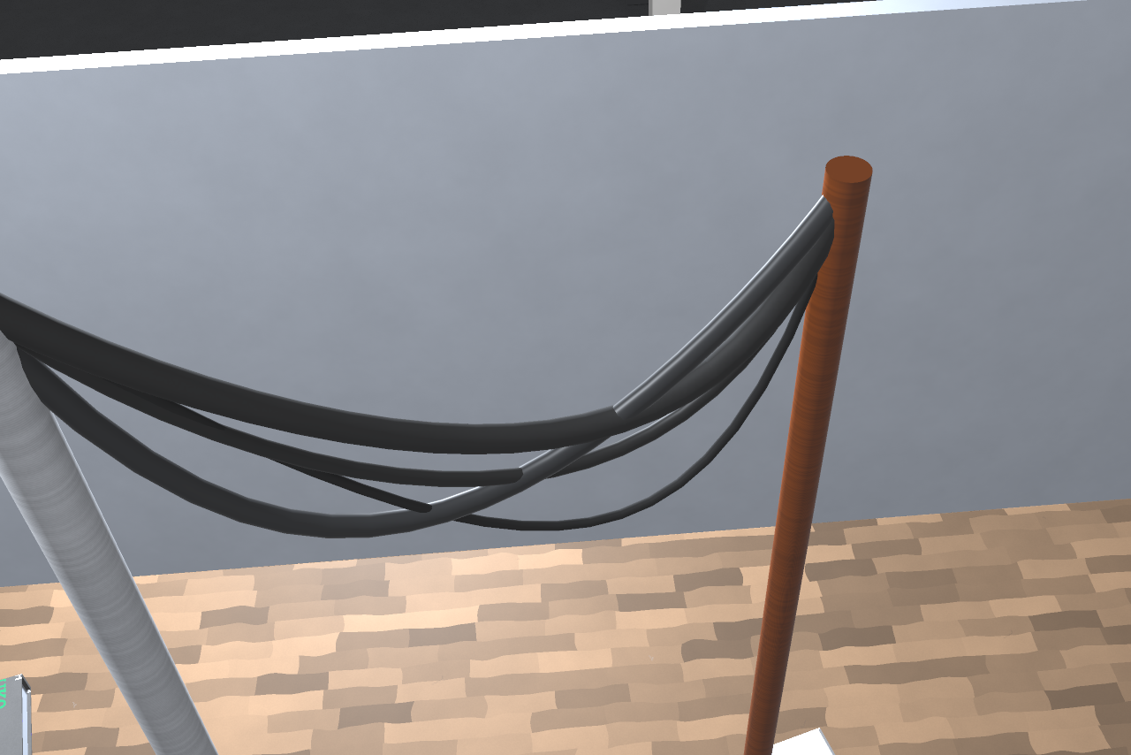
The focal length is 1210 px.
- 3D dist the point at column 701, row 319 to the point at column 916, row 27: 12.1 in
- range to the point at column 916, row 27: 34.7 in
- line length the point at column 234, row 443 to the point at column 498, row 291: 28.2 in
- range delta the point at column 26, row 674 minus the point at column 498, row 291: -12.5 in
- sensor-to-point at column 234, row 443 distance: 12.6 in
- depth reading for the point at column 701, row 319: 42.1 in
